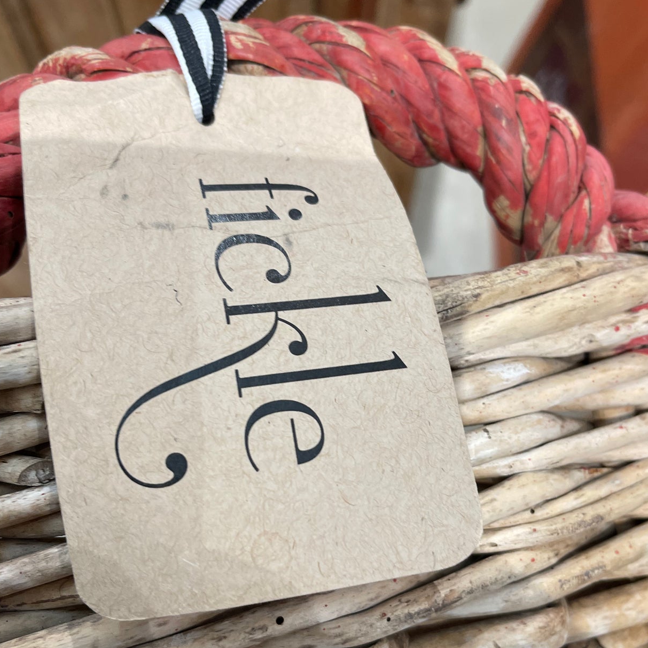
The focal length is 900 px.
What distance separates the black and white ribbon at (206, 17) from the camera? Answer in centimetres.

Approximately 15.5 cm

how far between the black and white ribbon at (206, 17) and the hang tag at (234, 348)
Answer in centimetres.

Approximately 6.3 cm

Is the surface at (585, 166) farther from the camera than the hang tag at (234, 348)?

Yes

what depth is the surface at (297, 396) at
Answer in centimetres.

Approximately 13.3 cm

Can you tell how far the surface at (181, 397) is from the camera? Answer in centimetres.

Approximately 12.9 cm

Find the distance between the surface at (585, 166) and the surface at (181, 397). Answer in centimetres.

Approximately 9.3 cm

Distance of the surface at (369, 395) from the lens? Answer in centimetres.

Approximately 13.6 cm

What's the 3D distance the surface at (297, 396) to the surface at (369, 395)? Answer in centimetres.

Approximately 1.1 cm

